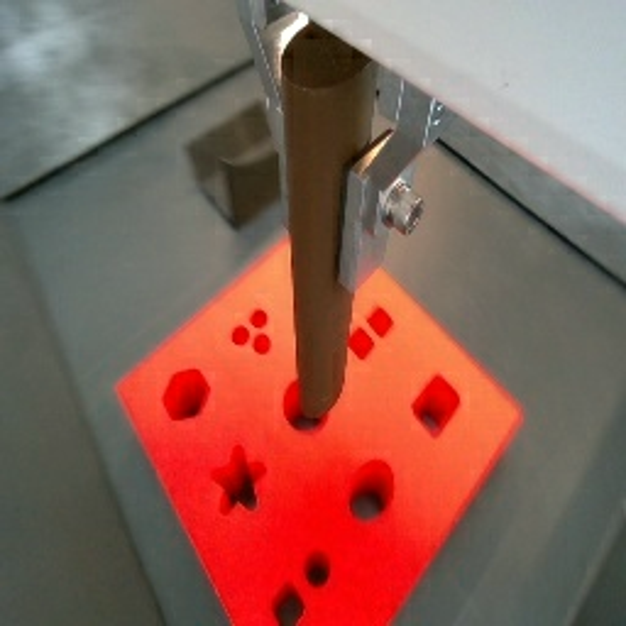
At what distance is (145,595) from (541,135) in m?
0.32

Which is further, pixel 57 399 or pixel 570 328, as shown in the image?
pixel 570 328

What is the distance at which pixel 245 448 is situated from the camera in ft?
0.93

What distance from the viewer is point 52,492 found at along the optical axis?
11.02 inches

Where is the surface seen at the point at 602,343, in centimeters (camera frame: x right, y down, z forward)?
(29.5, 2.1, 37.6)

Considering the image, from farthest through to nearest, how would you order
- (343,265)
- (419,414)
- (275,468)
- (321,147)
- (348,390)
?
1. (419,414)
2. (348,390)
3. (275,468)
4. (343,265)
5. (321,147)

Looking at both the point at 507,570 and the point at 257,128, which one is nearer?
the point at 507,570

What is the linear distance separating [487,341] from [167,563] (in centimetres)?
32.5

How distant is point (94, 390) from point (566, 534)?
1.370ft

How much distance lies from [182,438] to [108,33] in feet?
1.53

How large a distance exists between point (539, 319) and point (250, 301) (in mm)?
293

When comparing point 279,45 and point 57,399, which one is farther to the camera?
point 57,399

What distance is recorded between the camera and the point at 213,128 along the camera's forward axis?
1.600ft

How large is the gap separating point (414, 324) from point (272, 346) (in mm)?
123

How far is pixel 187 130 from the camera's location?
54.8 cm

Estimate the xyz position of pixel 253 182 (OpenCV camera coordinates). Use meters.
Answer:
(-0.059, -0.113, 0.432)

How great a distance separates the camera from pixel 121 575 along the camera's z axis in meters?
0.27

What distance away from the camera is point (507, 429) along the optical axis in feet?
0.94

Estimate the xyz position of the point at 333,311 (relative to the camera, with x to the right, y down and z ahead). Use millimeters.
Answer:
(12, -1, 162)

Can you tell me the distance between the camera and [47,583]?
24.1cm

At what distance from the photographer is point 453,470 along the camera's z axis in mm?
273

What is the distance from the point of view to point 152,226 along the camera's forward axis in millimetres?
460

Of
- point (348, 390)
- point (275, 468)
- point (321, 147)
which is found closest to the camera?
point (321, 147)
